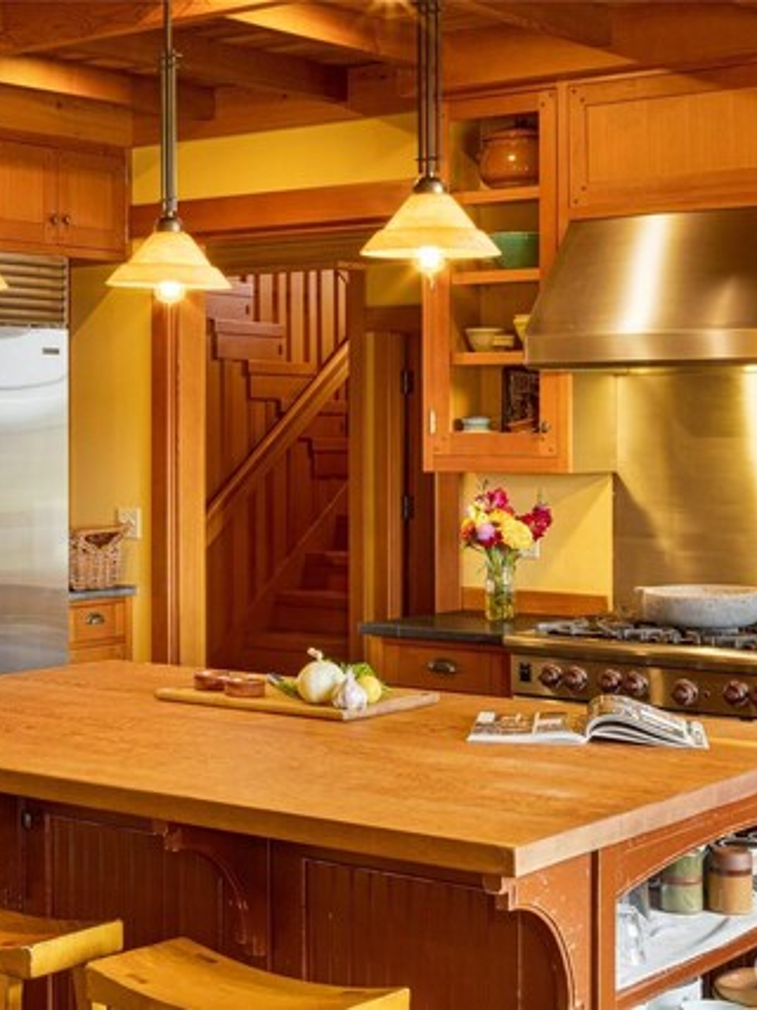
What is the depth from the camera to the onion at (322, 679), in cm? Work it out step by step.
Edges: (328, 658), (308, 703)
Actual size across the line of sight ≈ 10.4 cm
Size in the image = sqrt((328 - 308)^2 + (703 - 658)^2) = 49 px
Focal length ≈ 1940 px
Distance = focal length * actual size / size in the image = 1940 * 10.4 / 49 = 411.8 cm
